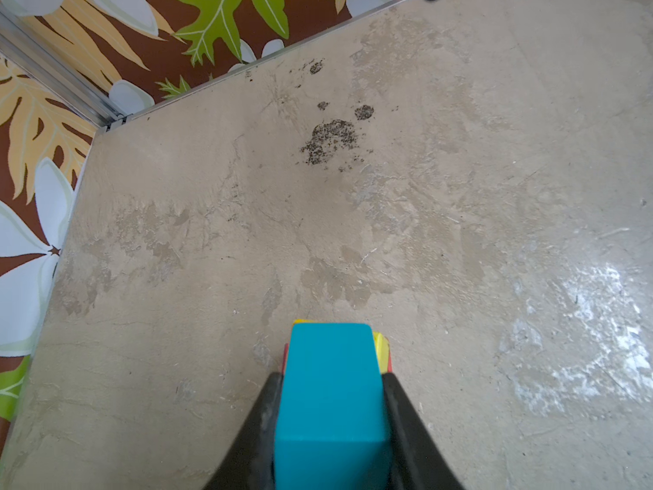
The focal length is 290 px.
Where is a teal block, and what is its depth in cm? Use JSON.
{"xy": [334, 429], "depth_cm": 7.3}
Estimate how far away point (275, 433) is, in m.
0.070
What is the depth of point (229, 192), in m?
0.301
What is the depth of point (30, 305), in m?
0.331
